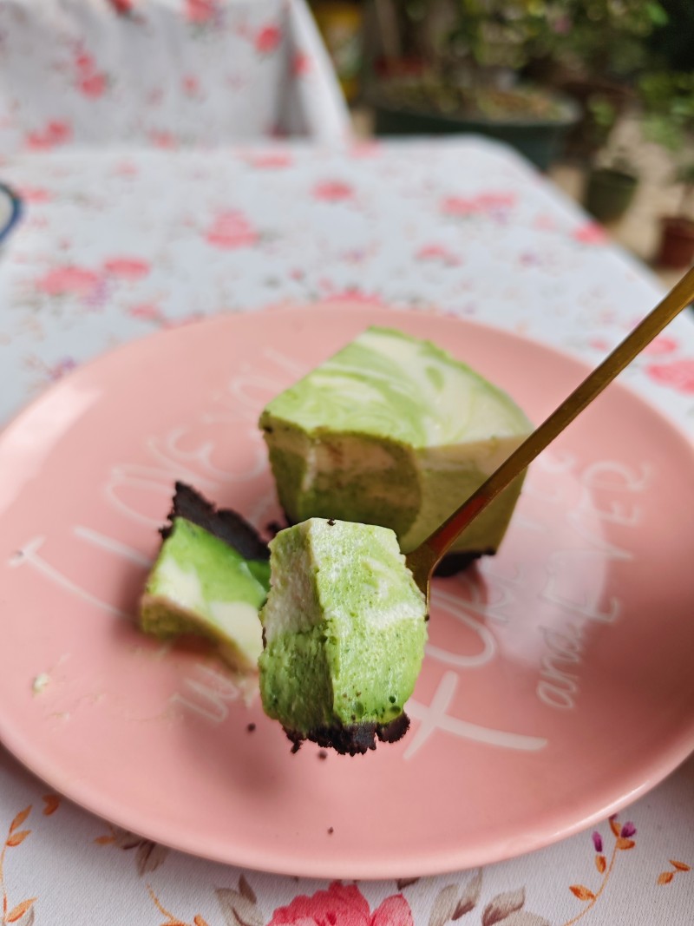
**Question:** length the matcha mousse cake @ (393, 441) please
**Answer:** 7 cm

